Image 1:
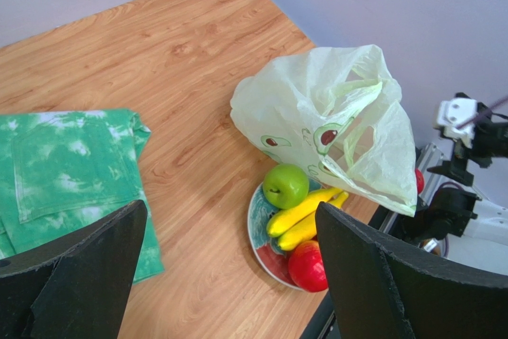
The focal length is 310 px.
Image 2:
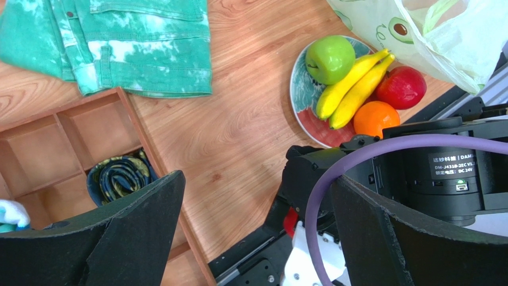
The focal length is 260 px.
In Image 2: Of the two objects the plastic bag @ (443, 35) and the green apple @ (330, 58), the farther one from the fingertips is the plastic bag.
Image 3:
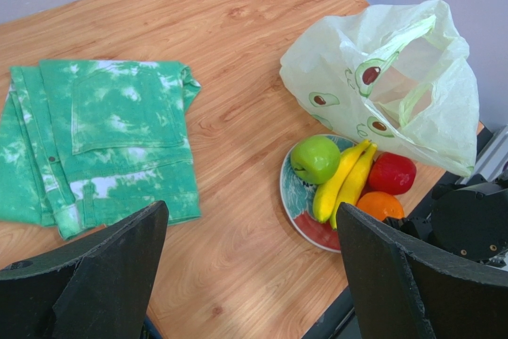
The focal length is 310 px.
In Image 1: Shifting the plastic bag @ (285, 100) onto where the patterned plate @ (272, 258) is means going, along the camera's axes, 0.1 centimeters to the left, 24.5 centimeters down and 12.0 centimeters forward.
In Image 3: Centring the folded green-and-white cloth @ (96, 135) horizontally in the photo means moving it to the right.
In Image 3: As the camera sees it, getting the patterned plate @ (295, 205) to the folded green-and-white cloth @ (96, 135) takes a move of 30.6 centimeters to the left, 11.2 centimeters up and 6.2 centimeters back.
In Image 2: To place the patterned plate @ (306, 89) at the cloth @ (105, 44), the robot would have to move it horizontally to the left in the image.
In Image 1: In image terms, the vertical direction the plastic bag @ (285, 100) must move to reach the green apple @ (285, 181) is down.
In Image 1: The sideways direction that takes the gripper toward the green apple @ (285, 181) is right.
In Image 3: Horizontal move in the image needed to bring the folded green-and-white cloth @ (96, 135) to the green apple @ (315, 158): right.
